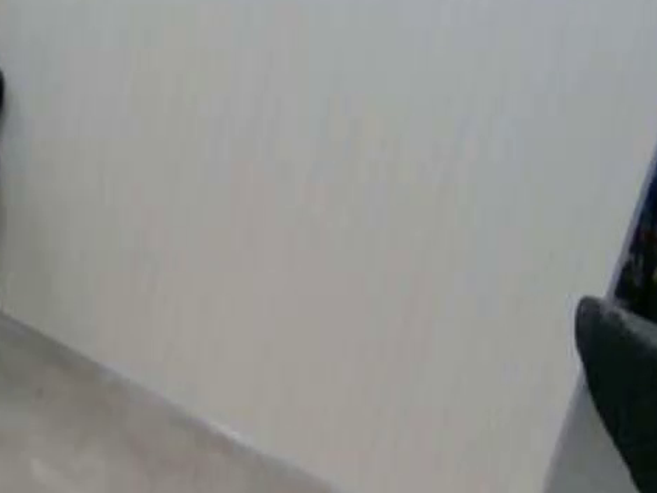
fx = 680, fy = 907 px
<question>Tell me the distance from the viewpoint to the surface at (380, 217). No need to be exact.</question>
<answer>I'd estimate 1.3 meters.</answer>
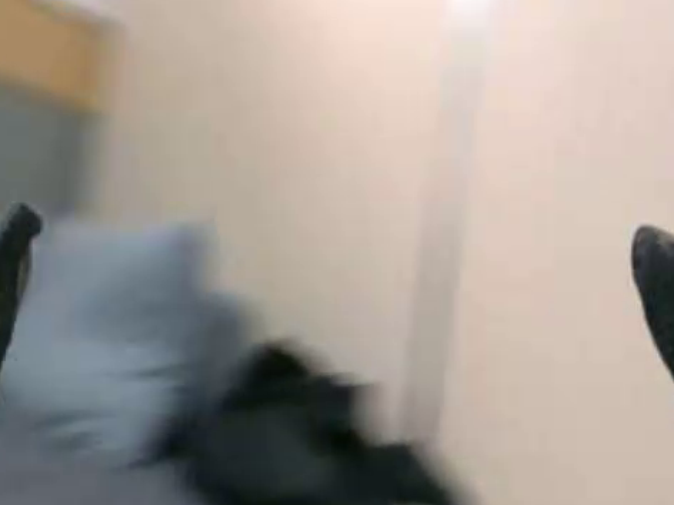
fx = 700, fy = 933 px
<question>Tell me the distance from the viewpoint to the surface at (294, 323). No need to be exact.</question>
<answer>I'd estimate 1.4 meters.</answer>
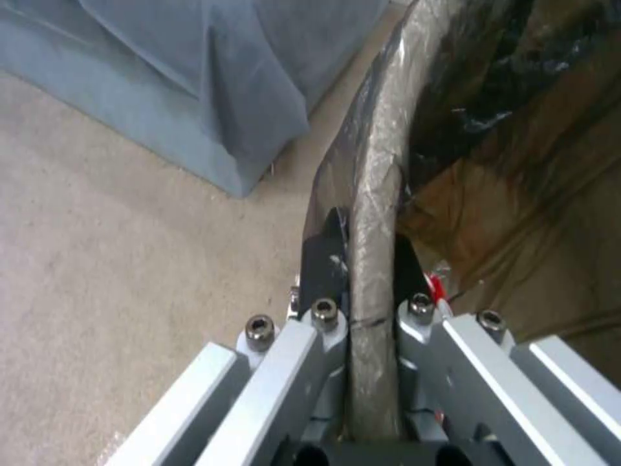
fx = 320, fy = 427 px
<question>Tell me the distance from the viewpoint to the surface at (275, 197). No need to be exact.</question>
<answer>I'd estimate 0.6 meters.</answer>
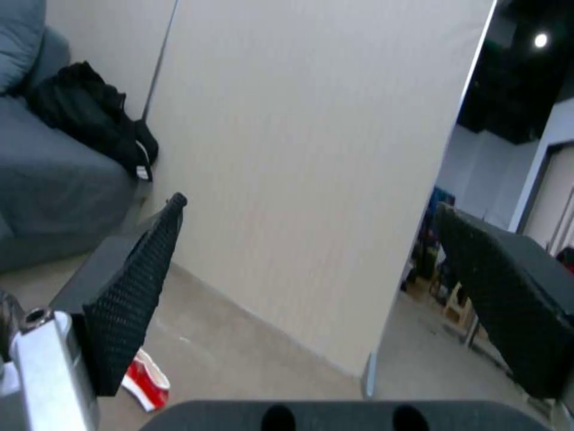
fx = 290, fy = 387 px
<question>Tell me the distance from the viewpoint to the surface at (289, 160). No need to be exact.</question>
<answer>I'd estimate 1.3 meters.</answer>
